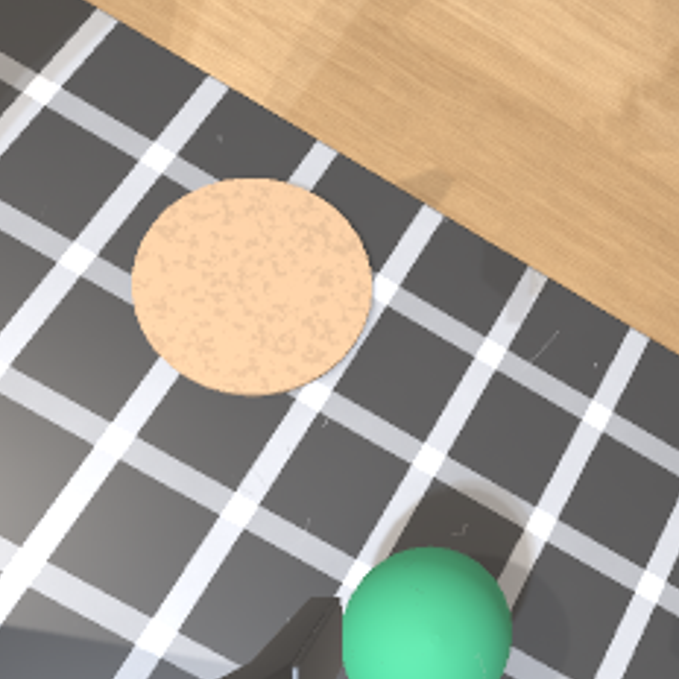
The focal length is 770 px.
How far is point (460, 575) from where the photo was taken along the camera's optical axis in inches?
10.92

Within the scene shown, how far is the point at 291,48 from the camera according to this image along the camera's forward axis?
128.8cm

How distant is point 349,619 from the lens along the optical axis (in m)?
0.283

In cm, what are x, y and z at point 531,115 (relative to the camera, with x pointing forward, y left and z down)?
(125.2, -31.7, -36.3)

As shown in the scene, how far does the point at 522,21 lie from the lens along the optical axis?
130.3 cm

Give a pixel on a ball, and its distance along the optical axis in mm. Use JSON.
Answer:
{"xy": [425, 636], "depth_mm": 262}

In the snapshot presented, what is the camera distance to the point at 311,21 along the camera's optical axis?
1.301 meters

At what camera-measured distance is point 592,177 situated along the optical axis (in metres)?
1.219

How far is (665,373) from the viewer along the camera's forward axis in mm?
355

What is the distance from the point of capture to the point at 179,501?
34.5 centimetres

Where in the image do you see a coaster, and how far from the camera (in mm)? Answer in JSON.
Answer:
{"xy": [253, 288], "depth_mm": 368}
